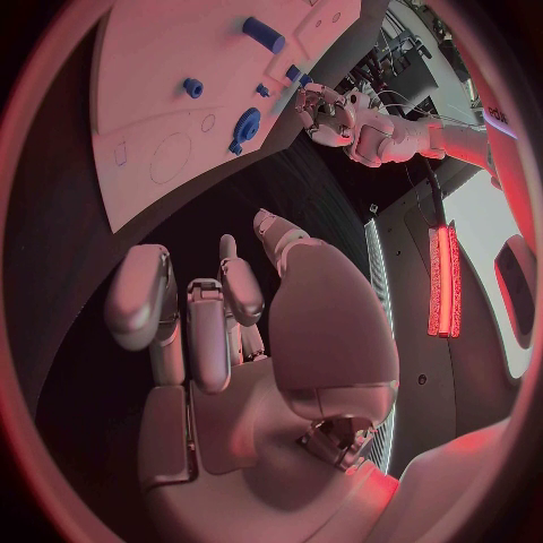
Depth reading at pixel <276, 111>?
28 cm
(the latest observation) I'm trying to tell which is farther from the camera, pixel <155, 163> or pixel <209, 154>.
pixel <209, 154>
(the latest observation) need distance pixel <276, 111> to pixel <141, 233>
35 cm
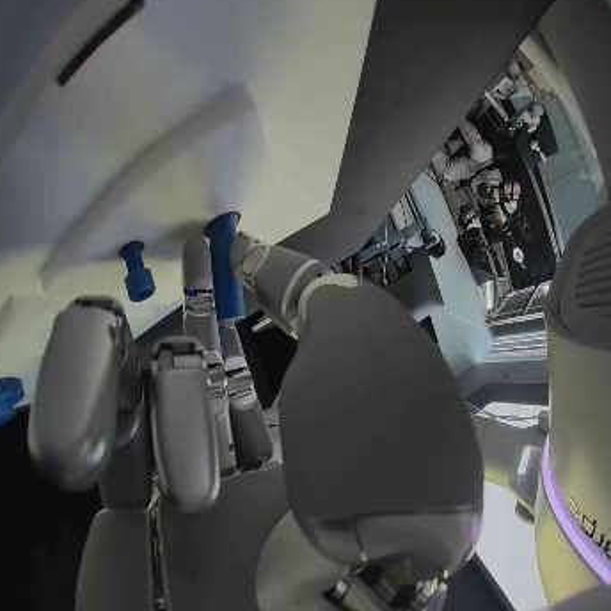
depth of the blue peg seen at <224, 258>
12 cm
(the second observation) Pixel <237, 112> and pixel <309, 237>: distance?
24 cm
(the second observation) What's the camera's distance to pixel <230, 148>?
8 cm
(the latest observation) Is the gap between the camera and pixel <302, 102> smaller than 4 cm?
no
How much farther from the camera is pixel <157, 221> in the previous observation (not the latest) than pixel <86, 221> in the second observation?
17 cm
